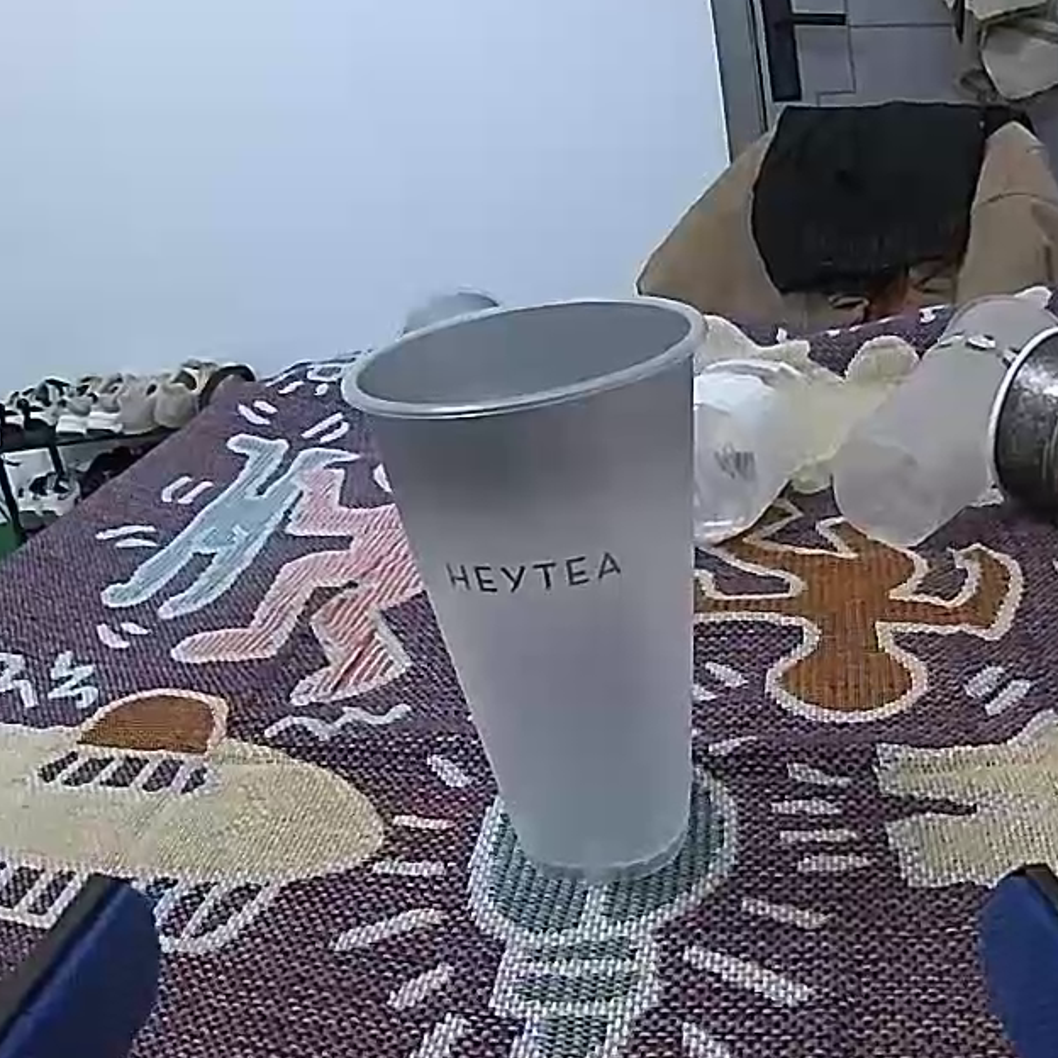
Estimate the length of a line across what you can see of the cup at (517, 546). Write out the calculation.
True size ≈ 14.5 cm
Edge pixels: (511, 824), (524, 307)
Size in pixels = √((524 - 511)² + (824 - 307)²) = 517 px
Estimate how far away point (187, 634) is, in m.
0.469
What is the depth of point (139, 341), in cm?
215.4
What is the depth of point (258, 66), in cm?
183.3
